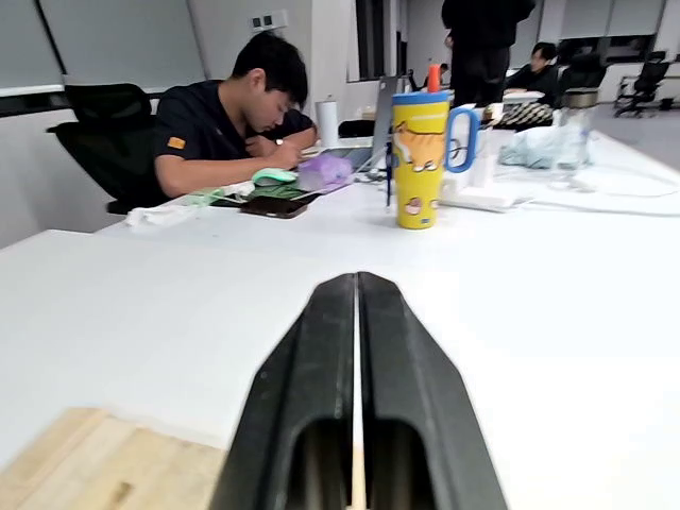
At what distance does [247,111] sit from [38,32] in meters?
1.224

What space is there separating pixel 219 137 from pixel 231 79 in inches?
7.20

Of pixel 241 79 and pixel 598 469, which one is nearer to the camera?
pixel 598 469

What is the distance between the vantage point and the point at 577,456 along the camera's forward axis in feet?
0.688

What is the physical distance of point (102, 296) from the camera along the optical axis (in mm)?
425

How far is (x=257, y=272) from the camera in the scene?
0.455 metres

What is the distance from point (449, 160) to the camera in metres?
0.536

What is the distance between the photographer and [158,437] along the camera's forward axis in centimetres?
21.3

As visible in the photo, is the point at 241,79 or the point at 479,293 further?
the point at 241,79

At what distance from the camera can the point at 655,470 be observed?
19.7 cm

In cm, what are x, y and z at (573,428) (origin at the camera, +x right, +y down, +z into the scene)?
(15.9, 11.3, 22.6)

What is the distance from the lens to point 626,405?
0.238 meters

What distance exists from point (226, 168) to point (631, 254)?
86.9cm

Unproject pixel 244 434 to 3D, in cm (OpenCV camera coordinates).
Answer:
(-1.7, 2.8, 5.5)

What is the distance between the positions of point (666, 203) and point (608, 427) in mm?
550

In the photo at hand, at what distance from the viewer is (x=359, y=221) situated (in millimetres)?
599

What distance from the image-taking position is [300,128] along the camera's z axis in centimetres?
126.3

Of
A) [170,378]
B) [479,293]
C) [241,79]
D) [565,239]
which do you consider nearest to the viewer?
[170,378]

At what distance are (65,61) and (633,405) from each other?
2.257 metres

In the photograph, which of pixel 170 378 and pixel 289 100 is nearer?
pixel 170 378

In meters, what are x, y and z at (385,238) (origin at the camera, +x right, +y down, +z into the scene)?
(0.064, -0.050, 0.524)

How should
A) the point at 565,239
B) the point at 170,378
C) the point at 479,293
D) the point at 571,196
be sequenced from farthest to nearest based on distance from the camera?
the point at 571,196
the point at 565,239
the point at 479,293
the point at 170,378

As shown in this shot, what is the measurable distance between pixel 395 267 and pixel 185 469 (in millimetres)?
320
